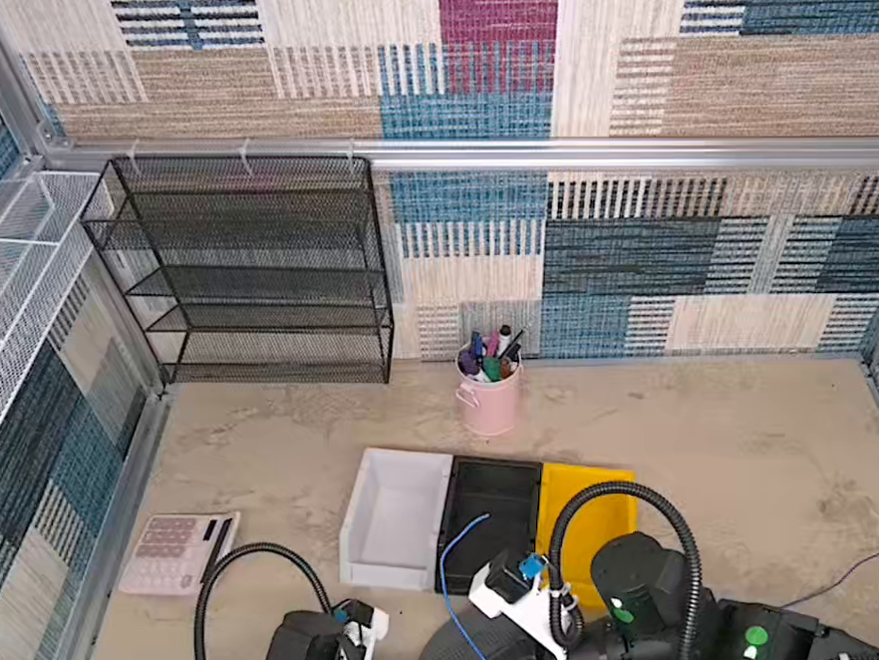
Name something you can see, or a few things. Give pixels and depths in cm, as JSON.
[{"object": "black mesh shelf rack", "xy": [240, 269], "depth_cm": 112.8}, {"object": "pink pen cup", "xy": [493, 409], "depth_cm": 110.4}]
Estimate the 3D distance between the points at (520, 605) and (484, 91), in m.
0.65
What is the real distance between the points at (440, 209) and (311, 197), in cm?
17.8
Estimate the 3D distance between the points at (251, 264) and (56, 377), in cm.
30.8
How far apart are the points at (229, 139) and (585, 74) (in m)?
0.45
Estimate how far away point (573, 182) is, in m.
1.04
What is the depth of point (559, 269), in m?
1.15
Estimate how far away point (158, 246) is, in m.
1.07
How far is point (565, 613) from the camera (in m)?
0.60
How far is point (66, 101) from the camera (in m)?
0.92
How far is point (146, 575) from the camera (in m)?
0.98
